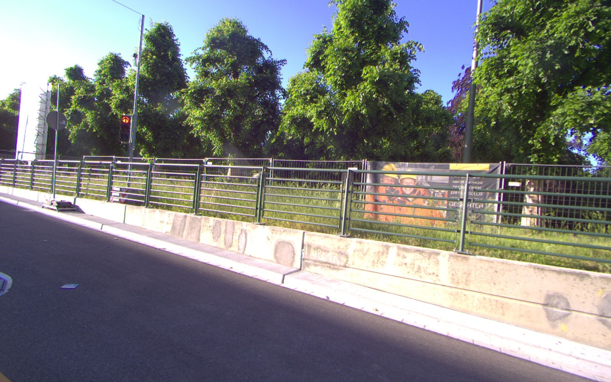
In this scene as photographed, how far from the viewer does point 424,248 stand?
540 cm

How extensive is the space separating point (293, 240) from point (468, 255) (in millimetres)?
3062

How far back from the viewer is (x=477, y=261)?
4.64 metres

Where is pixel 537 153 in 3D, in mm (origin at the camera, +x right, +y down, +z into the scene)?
(7669, -1486, 10446)

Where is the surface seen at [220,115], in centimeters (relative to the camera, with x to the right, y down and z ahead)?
(-410, -381, 1483)

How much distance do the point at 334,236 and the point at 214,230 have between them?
9.85 ft

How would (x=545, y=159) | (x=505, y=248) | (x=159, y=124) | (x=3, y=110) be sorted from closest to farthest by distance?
(x=505, y=248), (x=545, y=159), (x=159, y=124), (x=3, y=110)

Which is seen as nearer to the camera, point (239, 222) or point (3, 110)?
point (239, 222)

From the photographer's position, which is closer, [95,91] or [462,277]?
[462,277]

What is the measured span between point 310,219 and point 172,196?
4363mm

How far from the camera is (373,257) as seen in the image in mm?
5415

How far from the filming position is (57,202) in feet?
33.7

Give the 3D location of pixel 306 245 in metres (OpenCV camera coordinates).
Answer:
(-0.01, 0.85, 6.03)

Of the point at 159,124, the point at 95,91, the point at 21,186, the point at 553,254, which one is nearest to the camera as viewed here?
the point at 553,254

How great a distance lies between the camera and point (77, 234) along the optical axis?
295 inches

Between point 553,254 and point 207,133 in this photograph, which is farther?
point 207,133

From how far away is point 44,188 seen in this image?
13.4 meters

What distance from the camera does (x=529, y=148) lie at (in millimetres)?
10749

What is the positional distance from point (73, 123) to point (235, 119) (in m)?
14.4

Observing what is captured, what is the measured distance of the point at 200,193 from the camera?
7.81 meters

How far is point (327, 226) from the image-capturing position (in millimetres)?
6013

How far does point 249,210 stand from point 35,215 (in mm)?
7254

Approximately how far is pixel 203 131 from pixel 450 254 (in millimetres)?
13643
